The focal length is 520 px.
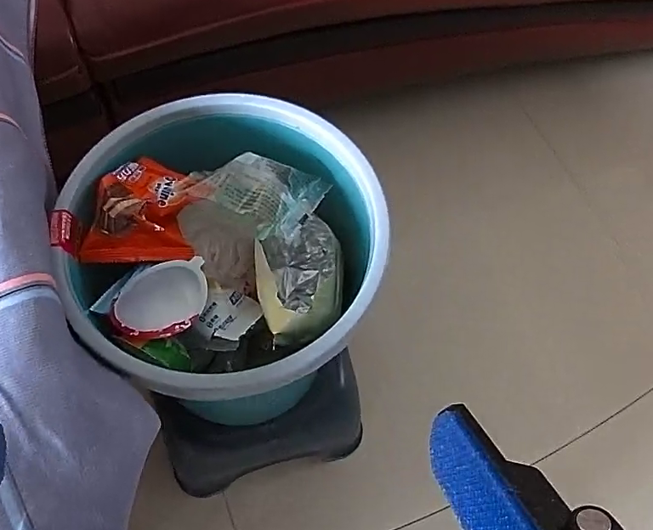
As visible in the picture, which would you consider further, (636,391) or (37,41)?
(636,391)

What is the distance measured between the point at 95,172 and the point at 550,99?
1.02m

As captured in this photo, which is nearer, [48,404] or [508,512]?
[508,512]

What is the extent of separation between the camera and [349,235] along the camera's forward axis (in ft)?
1.31

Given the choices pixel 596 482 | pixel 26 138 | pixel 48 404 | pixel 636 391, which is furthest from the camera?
pixel 636 391

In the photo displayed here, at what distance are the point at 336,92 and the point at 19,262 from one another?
25.19 inches

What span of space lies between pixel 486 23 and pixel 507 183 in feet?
0.98

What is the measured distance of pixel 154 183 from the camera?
0.38 meters

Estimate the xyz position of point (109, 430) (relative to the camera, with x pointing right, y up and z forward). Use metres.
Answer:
(-0.106, -0.084, 0.236)

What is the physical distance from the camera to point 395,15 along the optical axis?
2.284 ft

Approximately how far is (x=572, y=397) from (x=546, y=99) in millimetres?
646

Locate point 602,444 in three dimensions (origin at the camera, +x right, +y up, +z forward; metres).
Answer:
(0.454, -0.276, 0.720)

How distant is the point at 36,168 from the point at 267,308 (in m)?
0.20

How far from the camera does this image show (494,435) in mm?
724

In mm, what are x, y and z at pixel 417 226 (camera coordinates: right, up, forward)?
(156, 65, 879)

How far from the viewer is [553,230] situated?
35.31 inches

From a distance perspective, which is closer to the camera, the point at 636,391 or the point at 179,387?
the point at 179,387

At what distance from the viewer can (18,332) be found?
230 millimetres

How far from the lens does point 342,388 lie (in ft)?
2.06

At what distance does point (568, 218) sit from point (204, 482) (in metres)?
0.77

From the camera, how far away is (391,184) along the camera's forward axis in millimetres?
914

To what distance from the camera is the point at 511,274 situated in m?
0.85

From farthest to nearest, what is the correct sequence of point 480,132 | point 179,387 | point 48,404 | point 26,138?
point 480,132
point 26,138
point 179,387
point 48,404
